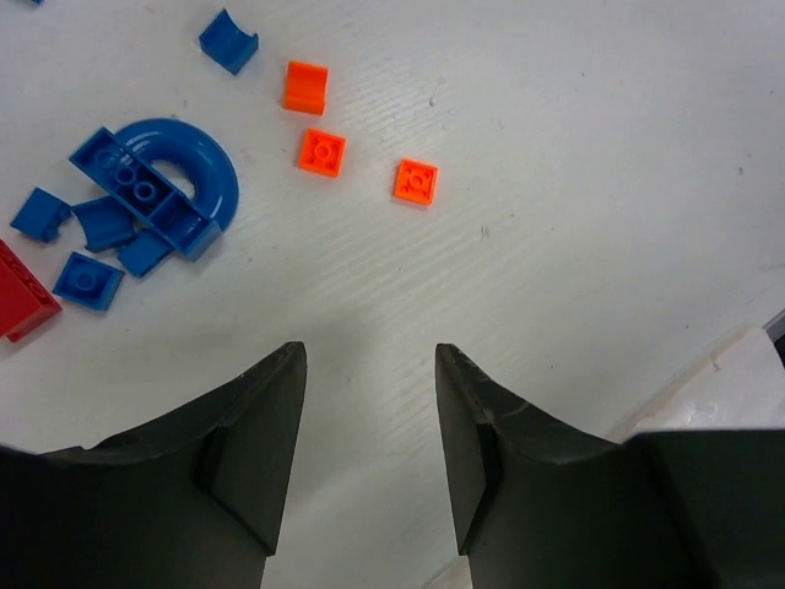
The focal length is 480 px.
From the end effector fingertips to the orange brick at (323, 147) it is 9.1 cm.
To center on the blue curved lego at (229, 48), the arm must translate left.
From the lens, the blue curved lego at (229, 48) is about 18.3 cm away.
